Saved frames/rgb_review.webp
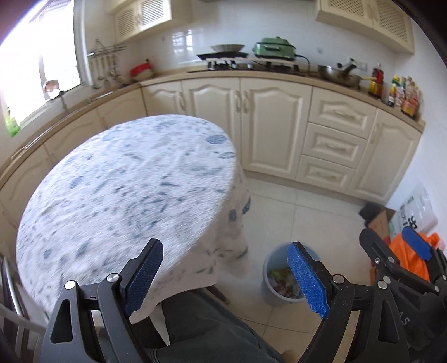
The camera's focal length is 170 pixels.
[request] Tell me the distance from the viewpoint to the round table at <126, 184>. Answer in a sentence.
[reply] Judging by eye, the round table at <126, 184> is 0.253 meters from the camera.
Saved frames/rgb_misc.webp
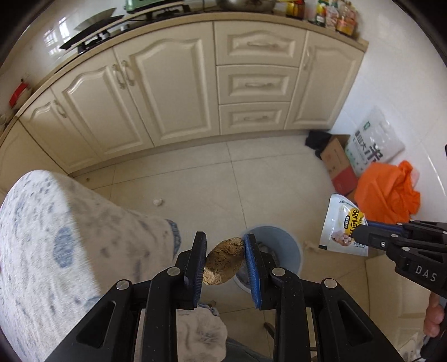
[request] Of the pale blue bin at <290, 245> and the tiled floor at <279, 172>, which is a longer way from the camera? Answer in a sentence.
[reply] Of the pale blue bin at <290, 245> and the tiled floor at <279, 172>, the one sitting further away is the tiled floor.
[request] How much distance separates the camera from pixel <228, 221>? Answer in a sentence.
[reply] The estimated depth of pixel <228, 221> from the camera is 0.819 meters.
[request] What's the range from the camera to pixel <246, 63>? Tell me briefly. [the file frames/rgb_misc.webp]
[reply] The depth at pixel <246, 63> is 0.576 meters.
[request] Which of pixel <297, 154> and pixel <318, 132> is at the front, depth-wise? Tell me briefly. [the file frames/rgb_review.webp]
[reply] Depth-wise, of pixel <297, 154> and pixel <318, 132>, the nearer is pixel <318, 132>.
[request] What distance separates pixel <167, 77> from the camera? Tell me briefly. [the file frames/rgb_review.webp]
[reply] The distance between the lens and pixel <167, 77> is 0.937 meters.
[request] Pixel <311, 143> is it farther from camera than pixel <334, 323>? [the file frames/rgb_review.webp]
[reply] yes
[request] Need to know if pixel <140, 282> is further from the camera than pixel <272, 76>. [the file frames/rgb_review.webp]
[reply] no
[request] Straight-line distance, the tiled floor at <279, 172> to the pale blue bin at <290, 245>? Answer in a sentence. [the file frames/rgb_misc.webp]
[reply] The distance of the tiled floor at <279, 172> from the pale blue bin at <290, 245> is about 0.495 meters.
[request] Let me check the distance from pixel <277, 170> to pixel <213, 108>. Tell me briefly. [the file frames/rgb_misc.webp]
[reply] The 3D distance between pixel <277, 170> and pixel <213, 108> comes to 0.486 meters.
